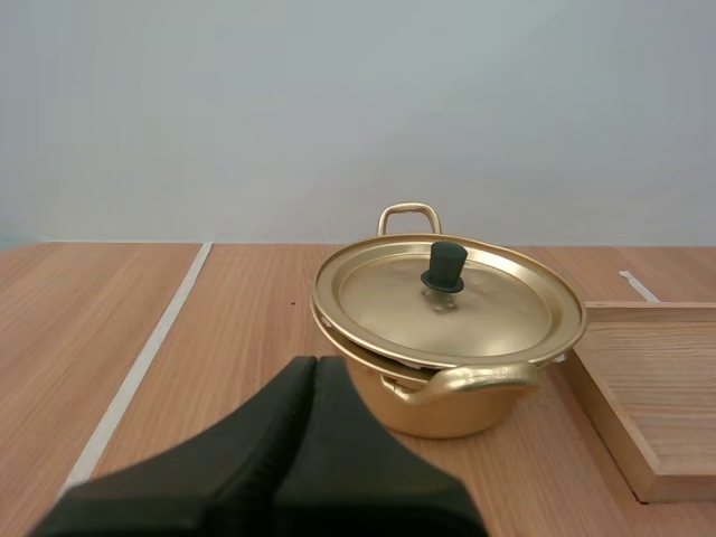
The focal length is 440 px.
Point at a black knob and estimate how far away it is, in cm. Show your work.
Location: (449, 256)
Edges: (441, 291), (446, 242)
Size in the image = √((446 - 441)² + (291 - 242)²) = 49 px
True size ≈ 3.1 cm
Distance from the camera = focal length · true size / size in the image = 440 · 3.1 / 49 = 27.8 cm
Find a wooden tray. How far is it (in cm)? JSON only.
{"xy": [640, 371], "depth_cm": 31.3}
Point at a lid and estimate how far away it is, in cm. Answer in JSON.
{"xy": [436, 299], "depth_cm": 26.9}
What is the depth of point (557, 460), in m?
0.26
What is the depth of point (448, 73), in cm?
40.4
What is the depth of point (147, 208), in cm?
46.3
